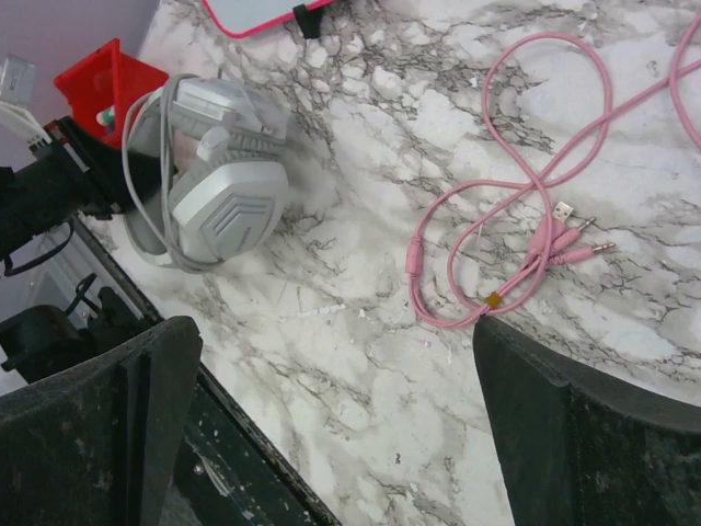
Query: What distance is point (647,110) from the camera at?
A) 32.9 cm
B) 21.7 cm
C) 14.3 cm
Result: A
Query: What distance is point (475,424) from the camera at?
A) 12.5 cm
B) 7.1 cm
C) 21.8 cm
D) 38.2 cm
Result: D
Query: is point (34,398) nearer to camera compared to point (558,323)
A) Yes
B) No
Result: A
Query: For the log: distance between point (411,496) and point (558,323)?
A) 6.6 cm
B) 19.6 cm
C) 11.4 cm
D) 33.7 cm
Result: B
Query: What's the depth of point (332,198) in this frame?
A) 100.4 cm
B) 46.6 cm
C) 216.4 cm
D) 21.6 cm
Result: B
